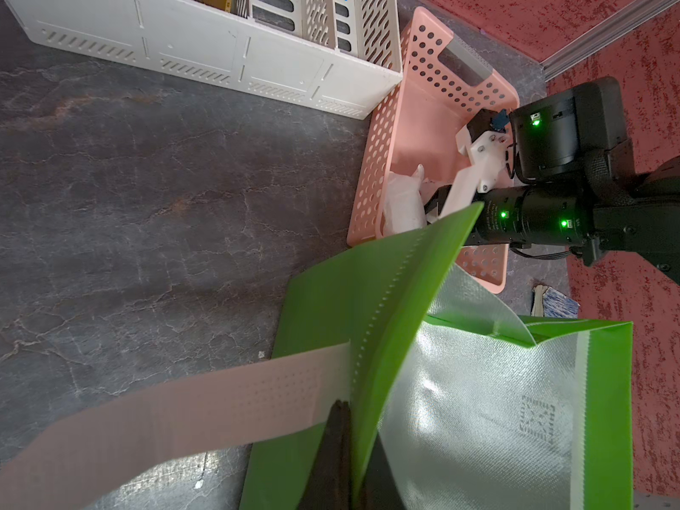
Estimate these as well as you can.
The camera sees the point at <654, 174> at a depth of 194 mm.
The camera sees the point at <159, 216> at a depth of 276 mm.
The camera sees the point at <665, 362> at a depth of 515 mm.
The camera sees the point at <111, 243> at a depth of 258 mm.
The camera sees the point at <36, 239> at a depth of 237 mm.
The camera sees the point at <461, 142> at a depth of 343 mm.
